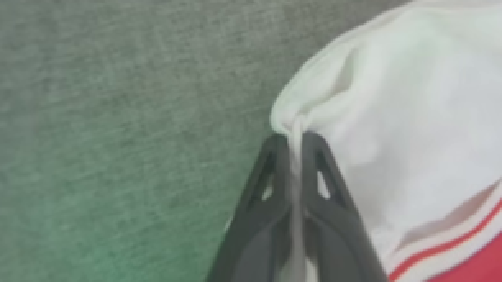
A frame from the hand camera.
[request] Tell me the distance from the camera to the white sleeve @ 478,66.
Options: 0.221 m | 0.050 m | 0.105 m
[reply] 0.105 m
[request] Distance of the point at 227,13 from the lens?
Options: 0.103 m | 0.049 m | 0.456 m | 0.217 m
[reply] 0.103 m
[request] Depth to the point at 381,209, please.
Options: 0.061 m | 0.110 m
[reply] 0.110 m
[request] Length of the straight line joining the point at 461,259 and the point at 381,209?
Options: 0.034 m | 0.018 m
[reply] 0.034 m
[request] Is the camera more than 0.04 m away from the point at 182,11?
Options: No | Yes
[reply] Yes
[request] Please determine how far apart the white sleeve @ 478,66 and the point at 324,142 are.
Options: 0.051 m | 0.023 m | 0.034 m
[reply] 0.051 m
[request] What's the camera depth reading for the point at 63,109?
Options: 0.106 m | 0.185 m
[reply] 0.106 m
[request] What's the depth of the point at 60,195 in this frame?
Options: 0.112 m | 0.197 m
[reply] 0.112 m
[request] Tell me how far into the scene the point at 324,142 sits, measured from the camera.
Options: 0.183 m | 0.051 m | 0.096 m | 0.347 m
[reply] 0.096 m
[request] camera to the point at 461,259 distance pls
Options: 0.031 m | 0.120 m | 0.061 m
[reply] 0.120 m
